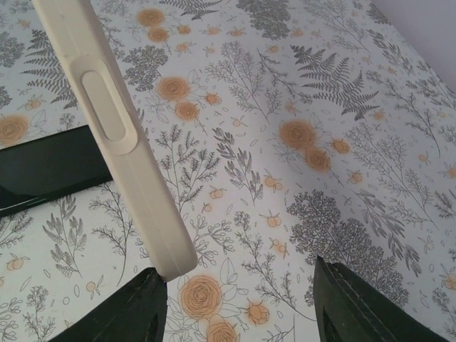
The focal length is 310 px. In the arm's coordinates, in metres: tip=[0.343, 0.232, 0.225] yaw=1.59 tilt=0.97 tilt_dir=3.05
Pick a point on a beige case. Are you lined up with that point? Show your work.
Beige case: at (68, 16)
Spot straight below the gripper: (215, 325)
Offset right in the image ≈ -0.052 m
Offset up in the image ≈ 0.055 m
Image right, in the arm's axes = (cos(yaw), sin(yaw)) = (cos(1.59), sin(1.59)) = (-0.019, 1.000)
Image up, in the arm's axes = (-sin(yaw), cos(yaw)) = (-1.000, -0.019)
Move = offset right · image right + offset up · image up = -0.052 · (-0.019, 1.000) + 0.055 · (-1.000, -0.019) = (-0.054, -0.053) m
Target = tip + move = (0.343, 0.232) + (-0.054, -0.053) = (0.289, 0.179) m
Length of the move = √((-0.054)² + (-0.053)²) = 0.076 m
Lined up (within 0.02 m)? 0.076 ≥ 0.02, so no
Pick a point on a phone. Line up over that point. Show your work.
Phone: at (32, 172)
Spot straight below the gripper: (215, 325)
Offset right in the image ≈ -0.199 m
Offset up in the image ≈ 0.139 m
Image right, in the arm's axes = (cos(yaw), sin(yaw)) = (cos(1.59), sin(1.59)) = (-0.019, 1.000)
Image up, in the arm's axes = (-sin(yaw), cos(yaw)) = (-1.000, -0.019)
Move = offset right · image right + offset up · image up = -0.199 · (-0.019, 1.000) + 0.139 · (-1.000, -0.019) = (-0.135, -0.202) m
Target = tip + move = (0.343, 0.232) + (-0.135, -0.202) = (0.208, 0.030) m
Length of the move = √((-0.135)² + (-0.202)²) = 0.243 m
Lined up before moving (within 0.02 m)? 0.243 ≥ 0.02, so no
